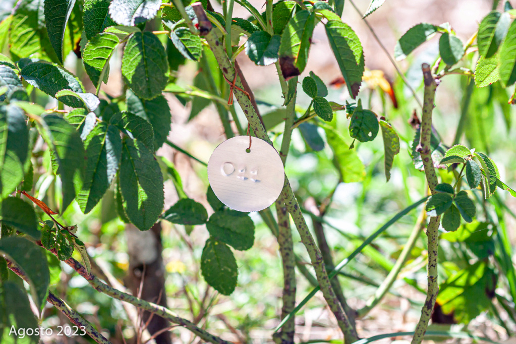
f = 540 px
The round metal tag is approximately 41 millimeters in width.
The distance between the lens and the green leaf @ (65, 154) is 233 millimeters.
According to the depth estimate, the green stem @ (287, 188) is 302 millimeters from the camera.
